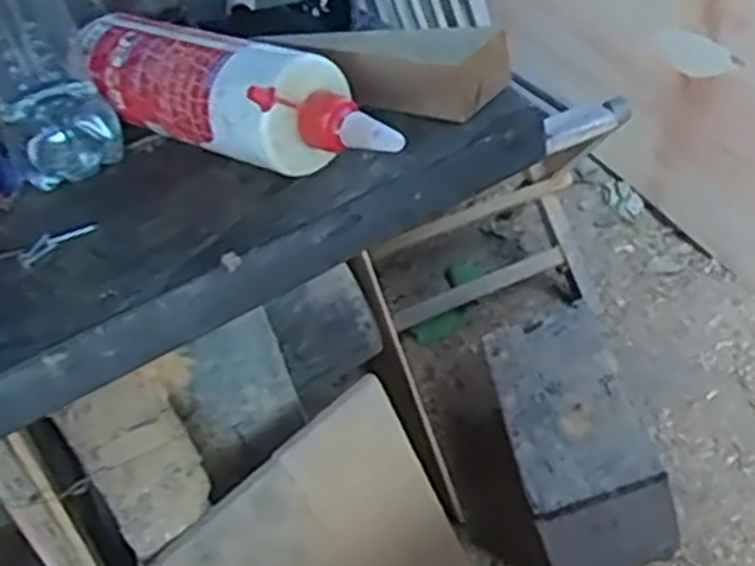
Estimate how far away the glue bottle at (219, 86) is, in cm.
49.3
